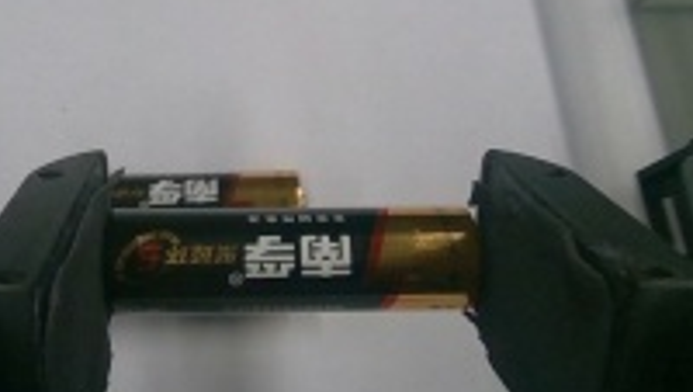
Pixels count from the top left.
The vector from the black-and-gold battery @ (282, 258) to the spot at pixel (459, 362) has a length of 9.0 centimetres.
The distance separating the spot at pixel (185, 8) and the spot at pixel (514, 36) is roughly 8.2 centimetres.
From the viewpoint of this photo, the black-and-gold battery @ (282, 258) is 8.5 centimetres away.
